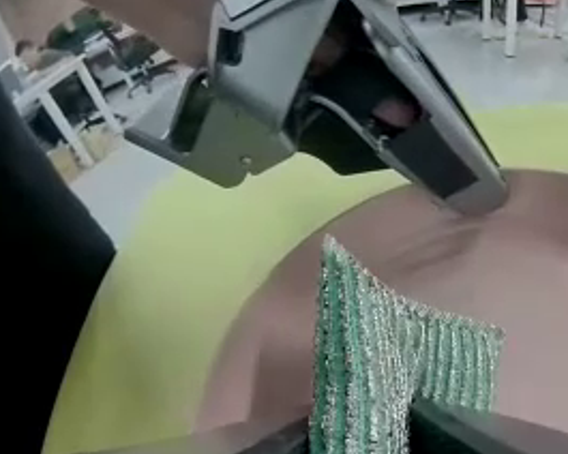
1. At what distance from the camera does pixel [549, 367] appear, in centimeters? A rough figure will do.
11 centimeters
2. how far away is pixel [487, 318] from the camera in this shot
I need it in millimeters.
132 millimeters
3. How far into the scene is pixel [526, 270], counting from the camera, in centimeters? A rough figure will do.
14 centimeters
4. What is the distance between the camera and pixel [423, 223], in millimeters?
162 millimeters
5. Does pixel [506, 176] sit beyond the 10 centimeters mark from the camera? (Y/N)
Y
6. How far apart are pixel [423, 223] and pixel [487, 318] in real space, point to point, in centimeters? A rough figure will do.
6 centimeters
